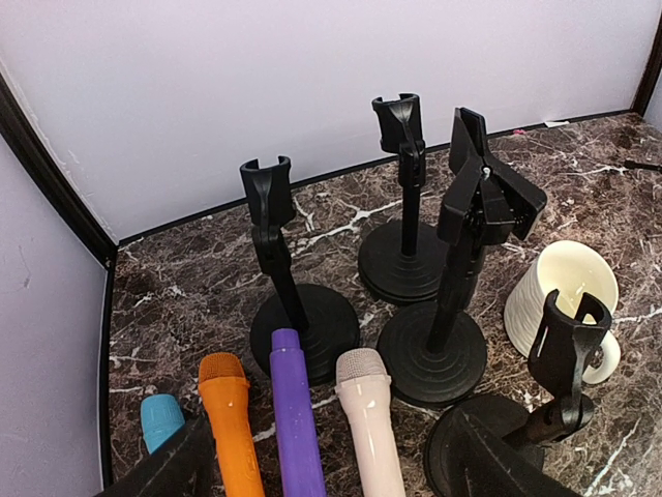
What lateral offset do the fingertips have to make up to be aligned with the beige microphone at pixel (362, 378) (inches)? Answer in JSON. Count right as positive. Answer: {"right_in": 1.2}
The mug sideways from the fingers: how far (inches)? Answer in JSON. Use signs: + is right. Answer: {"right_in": 9.4}
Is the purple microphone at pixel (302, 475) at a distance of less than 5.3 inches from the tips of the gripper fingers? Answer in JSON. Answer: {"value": false}
